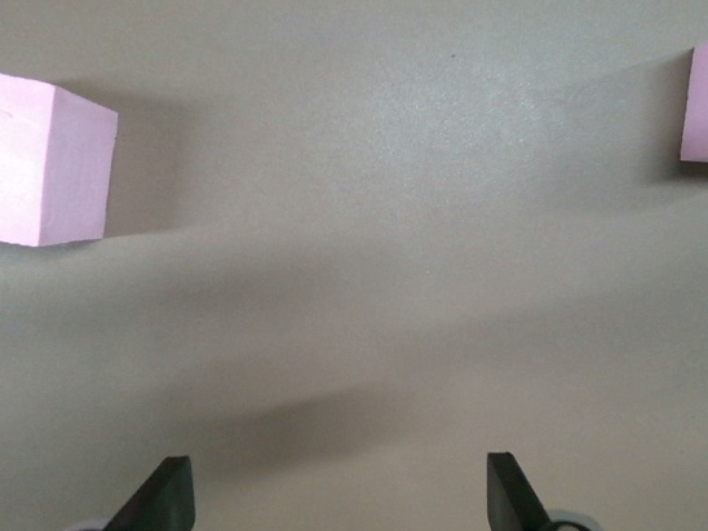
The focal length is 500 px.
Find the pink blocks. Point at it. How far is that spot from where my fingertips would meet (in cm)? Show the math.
Where the fingertips would meet: pixel (342, 460), depth: about 16.4 cm
Pink blocks: pixel (31, 159), depth: about 18.9 cm
Ahead = object depth - fingertip depth = 18.9 - 16.4 = 2.5 cm
Right of the fingertips: about -12.0 cm
Down from the fingertips: about -10.5 cm
Distance = sqrt(ahead^2 + right^2 + down^2) = sqrt(2.5^2 + (-12.0)^2 + (-10.5)^2) = 16.1 cm
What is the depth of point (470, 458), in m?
0.29
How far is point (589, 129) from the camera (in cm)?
26.3
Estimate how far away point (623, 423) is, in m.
0.29
